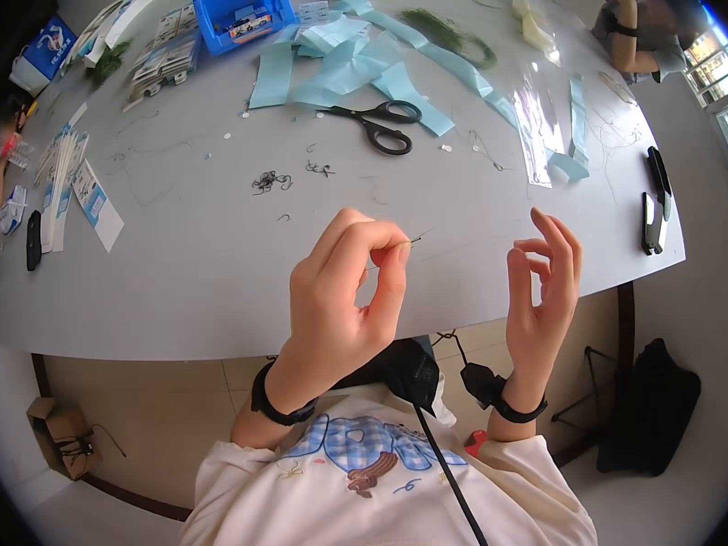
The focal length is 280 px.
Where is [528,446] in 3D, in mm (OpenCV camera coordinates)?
(194, 208, 240)

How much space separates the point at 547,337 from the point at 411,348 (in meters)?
0.277

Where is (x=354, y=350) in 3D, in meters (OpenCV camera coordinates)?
(-0.006, 0.045, 0.156)

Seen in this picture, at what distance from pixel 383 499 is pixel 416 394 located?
0.689 ft

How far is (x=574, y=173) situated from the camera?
28.3 cm

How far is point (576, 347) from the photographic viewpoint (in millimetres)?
1140

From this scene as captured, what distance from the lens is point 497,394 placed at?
0.262m

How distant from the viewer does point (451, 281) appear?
0.263 metres

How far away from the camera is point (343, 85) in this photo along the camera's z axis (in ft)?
0.876

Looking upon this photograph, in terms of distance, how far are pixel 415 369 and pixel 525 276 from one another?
27.4 centimetres

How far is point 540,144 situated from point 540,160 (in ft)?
0.091

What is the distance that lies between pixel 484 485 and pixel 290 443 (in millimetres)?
206

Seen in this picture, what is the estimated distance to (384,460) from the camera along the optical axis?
8.99 inches

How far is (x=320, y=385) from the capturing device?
0.617 ft

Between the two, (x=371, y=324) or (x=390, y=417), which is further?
(x=390, y=417)

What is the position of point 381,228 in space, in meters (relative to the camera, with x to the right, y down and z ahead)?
(0.009, -0.023, 0.144)

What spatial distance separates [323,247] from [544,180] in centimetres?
30.6

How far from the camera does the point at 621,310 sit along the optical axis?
118.9 centimetres

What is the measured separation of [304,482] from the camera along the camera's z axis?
189 mm
